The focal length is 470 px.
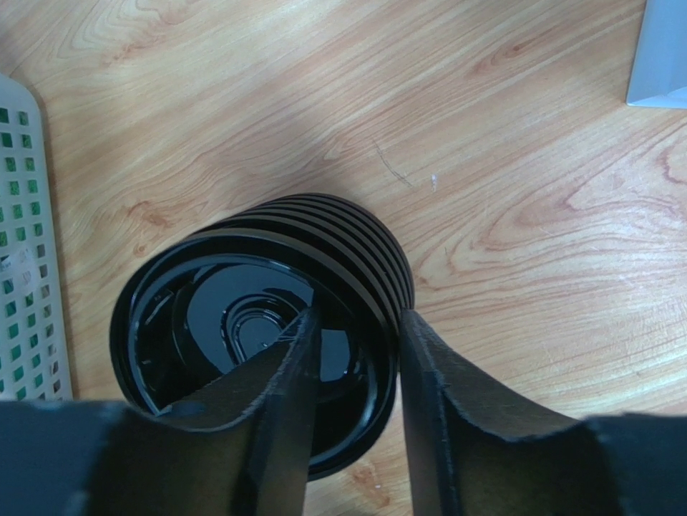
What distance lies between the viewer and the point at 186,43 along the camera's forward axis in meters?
0.22

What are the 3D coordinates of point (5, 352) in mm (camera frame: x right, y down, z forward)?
(-149, 42, 208)

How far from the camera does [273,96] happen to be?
21.6cm

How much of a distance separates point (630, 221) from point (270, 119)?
0.544 feet

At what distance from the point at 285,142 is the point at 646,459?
20.7 centimetres

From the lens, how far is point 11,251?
0.21 metres

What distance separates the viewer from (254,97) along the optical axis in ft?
0.72

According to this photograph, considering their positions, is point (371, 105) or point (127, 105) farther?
point (127, 105)

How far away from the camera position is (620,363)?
0.671 ft

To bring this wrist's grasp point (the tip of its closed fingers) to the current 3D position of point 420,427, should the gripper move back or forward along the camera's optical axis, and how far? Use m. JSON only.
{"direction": "back", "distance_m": 0.065}

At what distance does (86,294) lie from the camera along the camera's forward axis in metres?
0.26

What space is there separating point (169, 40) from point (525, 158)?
0.17 meters

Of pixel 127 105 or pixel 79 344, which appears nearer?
pixel 127 105

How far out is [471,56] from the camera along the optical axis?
194 millimetres

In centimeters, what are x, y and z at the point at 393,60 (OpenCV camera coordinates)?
(2.2, -8.6, 20.1)

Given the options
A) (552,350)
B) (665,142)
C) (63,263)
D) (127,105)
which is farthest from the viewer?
(63,263)

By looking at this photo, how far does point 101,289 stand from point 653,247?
274 mm

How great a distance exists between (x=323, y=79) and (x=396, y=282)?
0.324ft

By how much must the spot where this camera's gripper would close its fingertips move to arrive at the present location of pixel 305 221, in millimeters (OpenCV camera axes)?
(-18, -33, 8)

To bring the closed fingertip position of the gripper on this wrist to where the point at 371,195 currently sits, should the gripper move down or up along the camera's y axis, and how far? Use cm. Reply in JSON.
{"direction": "up", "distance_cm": 4.9}

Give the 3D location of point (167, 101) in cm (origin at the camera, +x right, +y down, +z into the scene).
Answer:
(-8.5, -7.6, 22.8)

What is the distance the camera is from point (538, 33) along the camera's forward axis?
0.611 feet

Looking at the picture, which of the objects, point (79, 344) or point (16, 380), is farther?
point (79, 344)

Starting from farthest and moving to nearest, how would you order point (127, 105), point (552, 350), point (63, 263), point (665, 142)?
point (63, 263) > point (127, 105) > point (552, 350) > point (665, 142)

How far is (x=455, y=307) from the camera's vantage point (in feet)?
0.71

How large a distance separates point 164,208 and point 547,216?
18.5 centimetres

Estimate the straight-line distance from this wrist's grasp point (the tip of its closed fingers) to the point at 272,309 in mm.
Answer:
32
